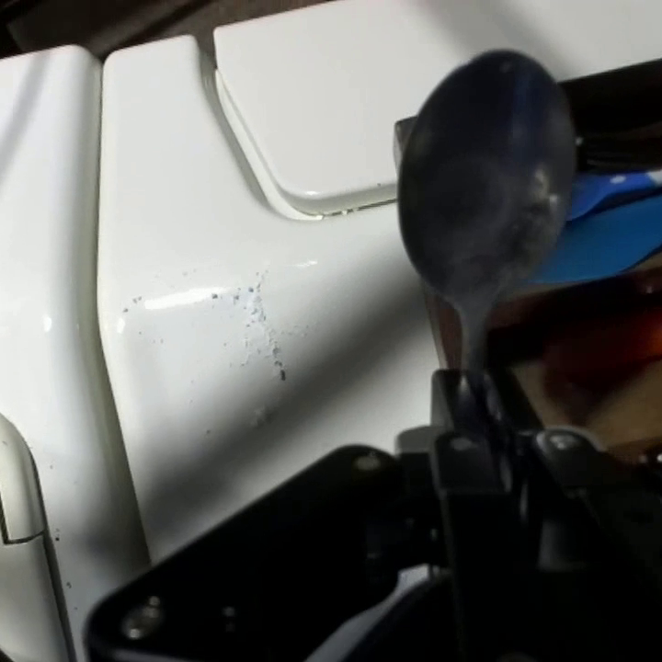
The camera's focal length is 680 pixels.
Suppose the dark metal spoon at pixel (x=487, y=157) is centered in the frame; which way should the camera turn to center the blue spoon at pixel (x=610, y=240) instead, right or left? right
If a card slides sideways across the lens and the blue spoon at pixel (x=610, y=240) is still visible after the dark metal spoon at pixel (x=487, y=157) is hidden, which side did the card come from, right or left? left
